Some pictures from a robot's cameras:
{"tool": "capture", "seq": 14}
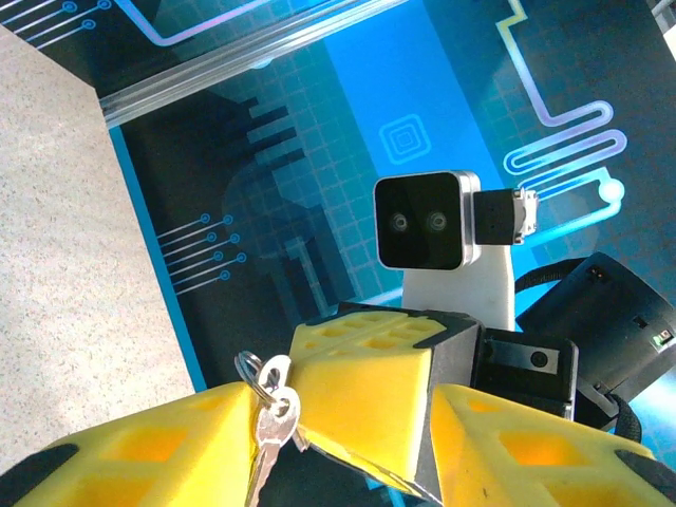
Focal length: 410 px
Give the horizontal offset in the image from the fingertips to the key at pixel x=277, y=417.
left 16mm
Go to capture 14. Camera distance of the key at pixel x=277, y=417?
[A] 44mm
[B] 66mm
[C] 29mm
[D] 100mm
D
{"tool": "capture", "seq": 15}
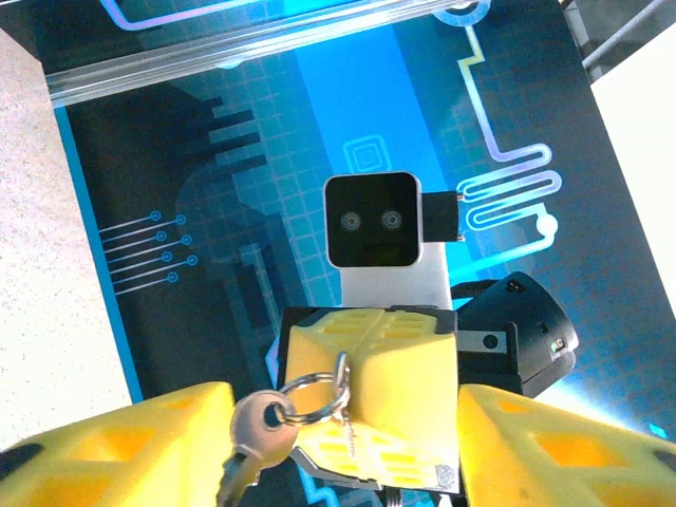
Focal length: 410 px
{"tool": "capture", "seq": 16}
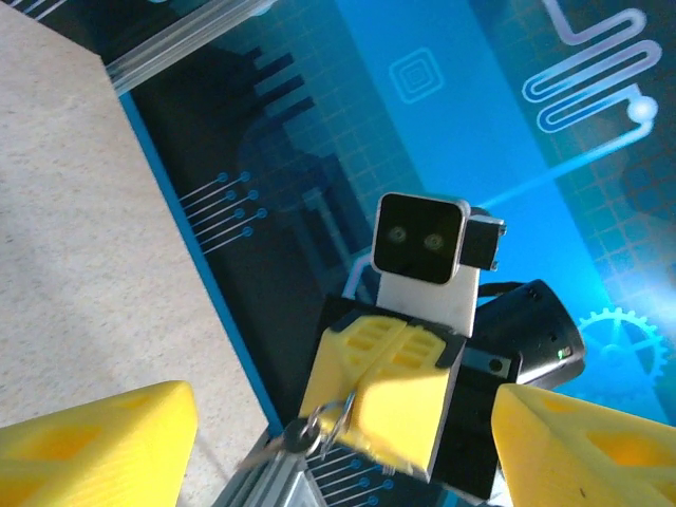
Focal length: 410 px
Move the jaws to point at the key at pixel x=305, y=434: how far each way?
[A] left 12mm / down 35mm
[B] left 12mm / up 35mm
A
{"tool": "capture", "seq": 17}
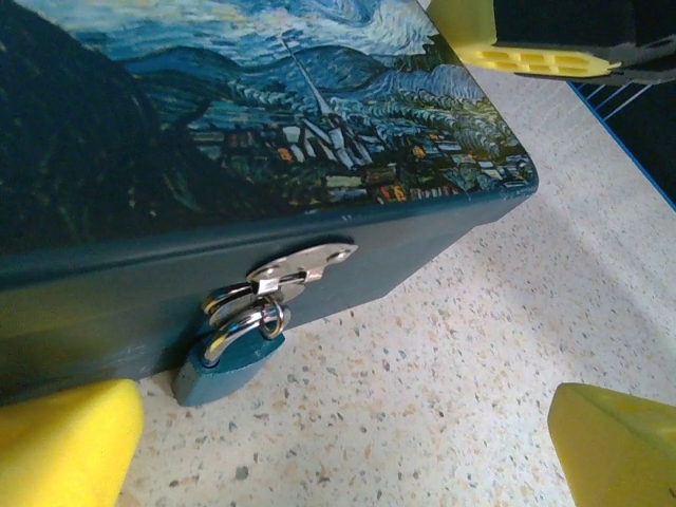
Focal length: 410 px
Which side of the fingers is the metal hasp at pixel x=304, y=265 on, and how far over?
left 7mm
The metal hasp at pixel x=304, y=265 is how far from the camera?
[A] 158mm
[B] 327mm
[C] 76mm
C
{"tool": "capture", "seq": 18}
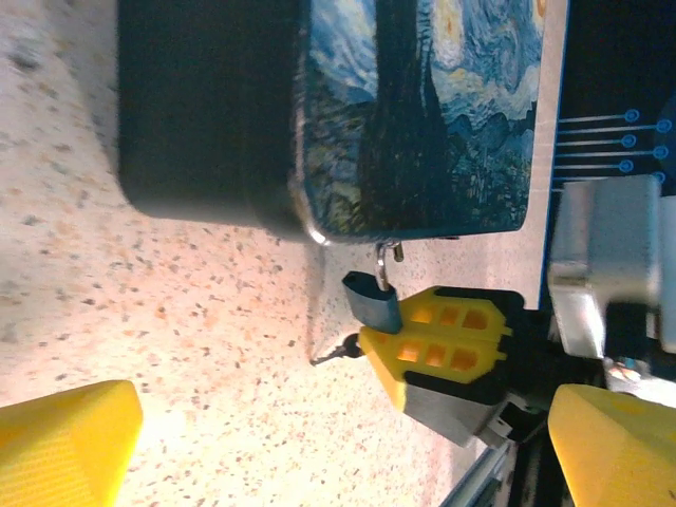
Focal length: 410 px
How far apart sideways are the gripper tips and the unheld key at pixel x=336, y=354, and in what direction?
left 4mm
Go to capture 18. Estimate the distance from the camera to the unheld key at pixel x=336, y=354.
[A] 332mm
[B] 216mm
B
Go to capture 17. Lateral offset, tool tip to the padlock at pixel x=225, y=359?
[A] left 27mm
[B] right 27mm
A
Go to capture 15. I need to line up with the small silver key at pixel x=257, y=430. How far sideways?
left 19mm
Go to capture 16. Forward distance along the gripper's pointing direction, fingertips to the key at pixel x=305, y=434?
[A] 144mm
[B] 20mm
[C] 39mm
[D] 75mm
B
